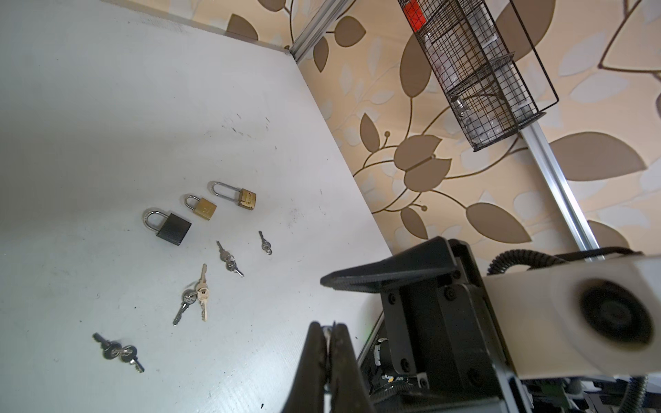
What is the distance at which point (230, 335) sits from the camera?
314 millimetres

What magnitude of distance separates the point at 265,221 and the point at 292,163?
0.523ft

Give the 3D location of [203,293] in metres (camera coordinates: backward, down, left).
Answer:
(-0.308, 0.109, 0.169)

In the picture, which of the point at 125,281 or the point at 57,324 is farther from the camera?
the point at 125,281

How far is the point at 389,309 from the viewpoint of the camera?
0.167 metres

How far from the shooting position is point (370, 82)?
66.1 cm

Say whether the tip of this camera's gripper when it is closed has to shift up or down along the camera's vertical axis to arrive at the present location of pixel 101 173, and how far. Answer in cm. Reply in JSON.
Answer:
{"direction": "up", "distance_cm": 8.8}

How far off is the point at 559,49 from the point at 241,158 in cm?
64.7

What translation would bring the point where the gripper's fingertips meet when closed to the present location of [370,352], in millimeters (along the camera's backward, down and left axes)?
(-384, 235, -85)

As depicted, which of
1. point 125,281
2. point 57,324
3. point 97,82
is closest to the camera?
point 57,324

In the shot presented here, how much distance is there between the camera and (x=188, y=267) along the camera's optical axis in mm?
307

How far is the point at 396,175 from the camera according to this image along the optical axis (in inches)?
27.53

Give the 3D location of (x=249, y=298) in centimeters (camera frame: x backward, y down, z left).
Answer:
(-35.0, 13.2, 12.3)

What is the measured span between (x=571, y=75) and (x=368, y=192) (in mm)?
506

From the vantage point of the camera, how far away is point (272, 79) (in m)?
0.578

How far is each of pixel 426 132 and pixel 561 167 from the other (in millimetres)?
291

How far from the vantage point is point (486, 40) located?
47.6 centimetres

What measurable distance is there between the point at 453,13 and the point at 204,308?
69.0 centimetres

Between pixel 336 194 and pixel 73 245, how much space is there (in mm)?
468

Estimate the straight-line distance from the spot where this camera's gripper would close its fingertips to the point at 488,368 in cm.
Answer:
8.6

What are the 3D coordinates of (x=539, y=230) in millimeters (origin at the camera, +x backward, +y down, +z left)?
(-549, 55, -502)

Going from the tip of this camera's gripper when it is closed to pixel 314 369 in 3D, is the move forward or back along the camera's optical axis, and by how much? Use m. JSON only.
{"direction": "back", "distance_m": 0.025}

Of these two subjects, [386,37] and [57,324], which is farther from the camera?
[386,37]

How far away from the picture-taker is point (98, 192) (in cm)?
27.0

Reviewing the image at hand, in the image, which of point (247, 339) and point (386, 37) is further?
point (386, 37)

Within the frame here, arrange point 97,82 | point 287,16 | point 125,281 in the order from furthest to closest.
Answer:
point 287,16, point 97,82, point 125,281

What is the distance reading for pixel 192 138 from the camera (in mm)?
375
